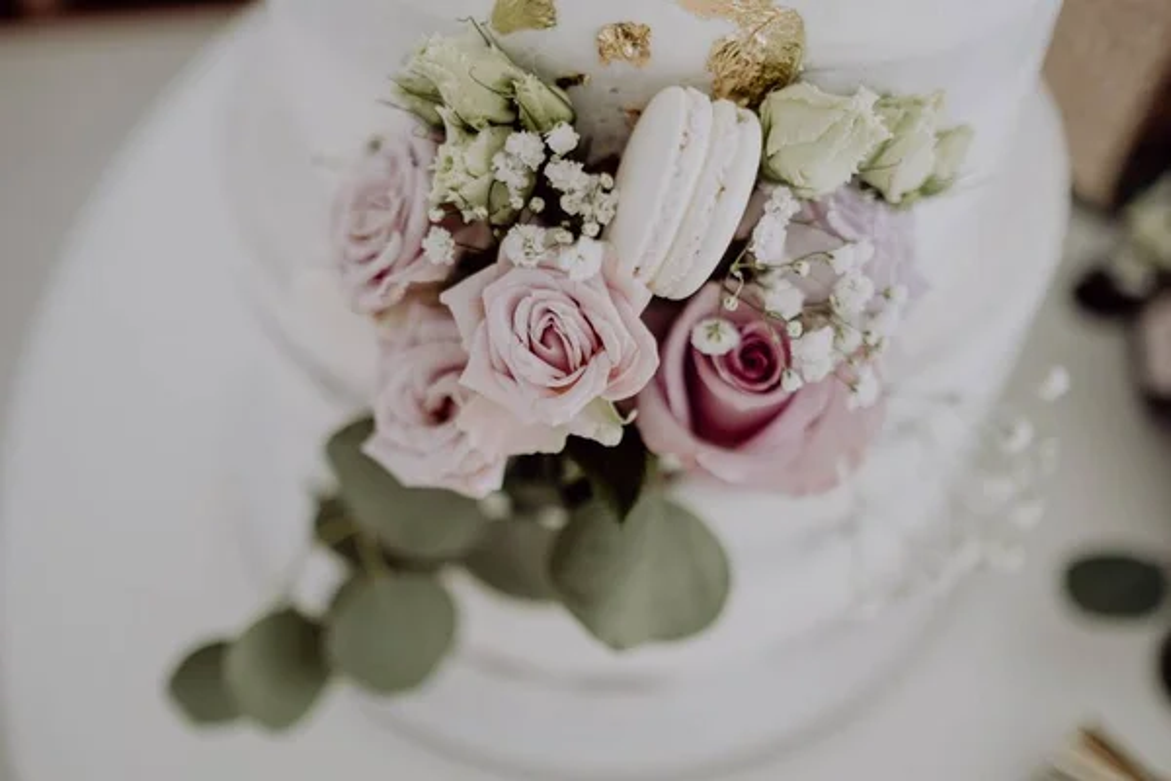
Prompt: What depth would a depth sensor at the camera report for the spot at (600, 606) (meters)? Format: JSON
Response: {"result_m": 0.47}

Prompt: What's the camera depth reading for the round green leaf seen at (641, 573) (meters)? Format: JSON
Response: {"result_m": 0.48}

Prompt: Along the viewing direction, how far away is the white macaron seen at (684, 188) (meters)? Format: JSON
Response: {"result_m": 0.39}

Prompt: Report the point-to-point distance between the white macaron seen at (684, 188) and the pink rose seen at (750, 409). (in meters) Format: JSON
Response: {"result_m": 0.06}

Prompt: Kindly provide the distance between the small white flower cluster seen at (832, 319) and the round green leaf seen at (641, 573). (in meters) Format: JSON
Response: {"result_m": 0.09}

